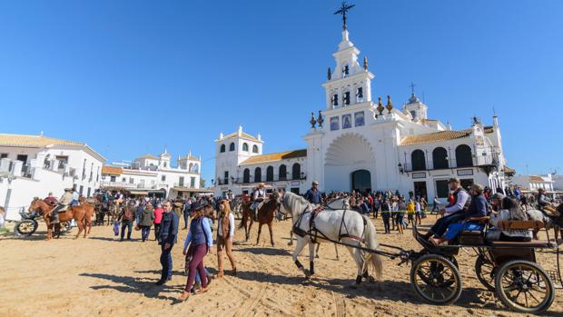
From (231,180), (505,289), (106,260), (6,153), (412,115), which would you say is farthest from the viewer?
(412,115)

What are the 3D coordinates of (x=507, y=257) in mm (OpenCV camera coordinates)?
(3770, 1654, 4391)

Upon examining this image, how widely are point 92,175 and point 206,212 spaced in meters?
34.2

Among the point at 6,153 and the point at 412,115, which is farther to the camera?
the point at 412,115

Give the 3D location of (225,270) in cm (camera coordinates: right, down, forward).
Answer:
(-144, 289, 679)

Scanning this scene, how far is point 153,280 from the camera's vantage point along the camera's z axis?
6.06 meters

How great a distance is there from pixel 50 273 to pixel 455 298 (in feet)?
29.3

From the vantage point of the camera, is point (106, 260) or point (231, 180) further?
point (231, 180)

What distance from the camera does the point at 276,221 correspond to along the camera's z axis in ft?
64.2

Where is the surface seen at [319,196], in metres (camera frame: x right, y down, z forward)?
(1.38, 1.40, 9.66)

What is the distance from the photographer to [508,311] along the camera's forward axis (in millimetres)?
4223

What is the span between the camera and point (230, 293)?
16.9 ft

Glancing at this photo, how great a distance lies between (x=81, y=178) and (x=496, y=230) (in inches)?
1377

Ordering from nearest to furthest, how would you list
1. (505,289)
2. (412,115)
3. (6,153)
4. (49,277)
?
1. (505,289)
2. (49,277)
3. (6,153)
4. (412,115)

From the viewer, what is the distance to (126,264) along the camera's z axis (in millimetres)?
7441

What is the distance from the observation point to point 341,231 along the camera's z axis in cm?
568

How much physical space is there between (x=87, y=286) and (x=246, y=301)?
140 inches

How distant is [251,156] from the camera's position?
138ft

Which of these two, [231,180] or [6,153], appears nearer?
[6,153]

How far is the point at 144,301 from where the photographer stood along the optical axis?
4809 millimetres

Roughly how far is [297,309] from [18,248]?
1120 centimetres

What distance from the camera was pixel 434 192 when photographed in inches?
950

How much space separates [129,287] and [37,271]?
3.31m
